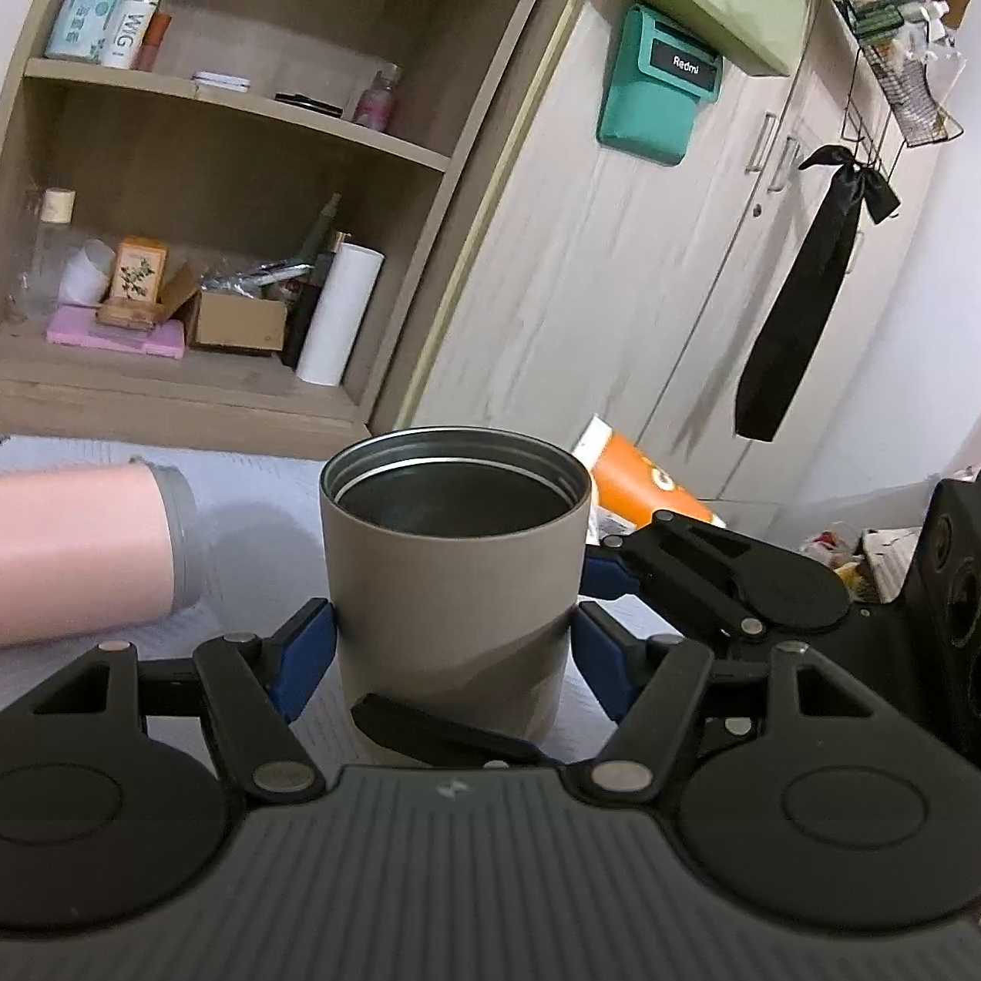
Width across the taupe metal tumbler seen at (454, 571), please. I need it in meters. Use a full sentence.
The taupe metal tumbler seen at (454, 571) is approximately 0.061 m in width.
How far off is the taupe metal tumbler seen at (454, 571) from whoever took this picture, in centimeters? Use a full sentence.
The taupe metal tumbler seen at (454, 571) lies at roughly 11.7 cm from the camera.
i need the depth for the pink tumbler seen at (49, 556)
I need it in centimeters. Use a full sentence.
Looking through the camera, the pink tumbler seen at (49, 556) is about 14.9 cm away.
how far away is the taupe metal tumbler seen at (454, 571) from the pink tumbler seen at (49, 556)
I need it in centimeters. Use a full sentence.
The Euclidean distance from the pink tumbler seen at (49, 556) to the taupe metal tumbler seen at (454, 571) measures 13.2 cm.
